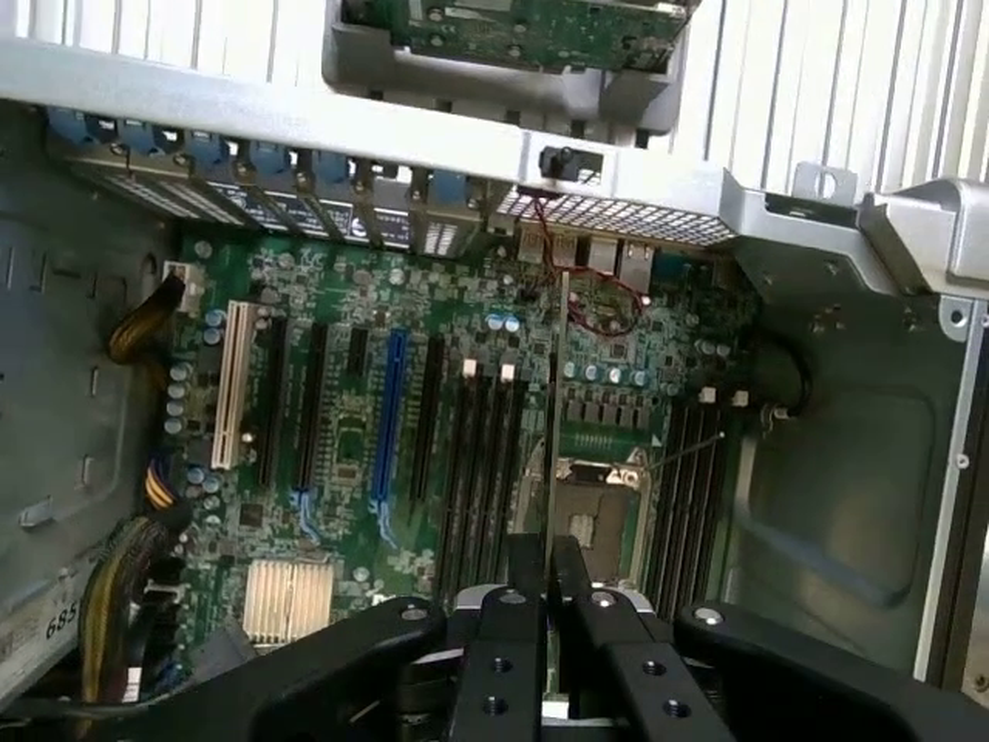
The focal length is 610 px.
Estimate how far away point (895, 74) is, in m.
0.39
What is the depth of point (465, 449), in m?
0.34
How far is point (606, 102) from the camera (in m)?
0.35
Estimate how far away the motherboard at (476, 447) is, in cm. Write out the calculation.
Real span ≈ 28.5 cm
Endpoints: (161, 439), (669, 453)
Apparent span = sqrt((669 - 161)^2 + (453 - 439)^2) = 508 px
Depth = focal length * real span / apparent span = 610 * 28.5 / 508 = 34.2 cm
